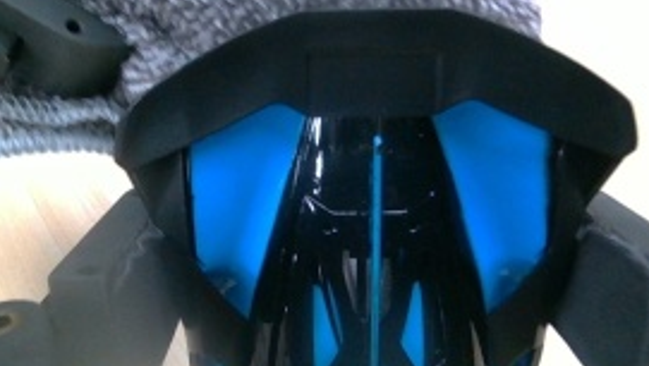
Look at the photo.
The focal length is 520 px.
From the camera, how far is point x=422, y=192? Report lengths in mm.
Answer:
approximately 77mm
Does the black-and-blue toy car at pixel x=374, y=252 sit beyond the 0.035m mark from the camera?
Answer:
yep
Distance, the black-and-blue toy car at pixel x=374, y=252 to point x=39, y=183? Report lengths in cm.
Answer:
approximately 22.0cm
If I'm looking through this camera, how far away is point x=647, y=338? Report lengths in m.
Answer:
approximately 0.064m
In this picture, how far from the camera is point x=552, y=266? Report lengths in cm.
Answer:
approximately 7.8cm
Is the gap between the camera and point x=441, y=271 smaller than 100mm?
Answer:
yep
